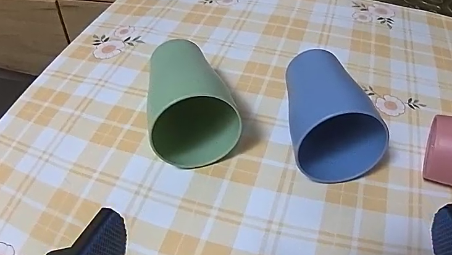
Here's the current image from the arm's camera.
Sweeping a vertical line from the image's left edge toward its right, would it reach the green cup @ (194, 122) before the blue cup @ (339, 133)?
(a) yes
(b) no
a
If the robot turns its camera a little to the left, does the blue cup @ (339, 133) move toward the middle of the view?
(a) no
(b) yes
a
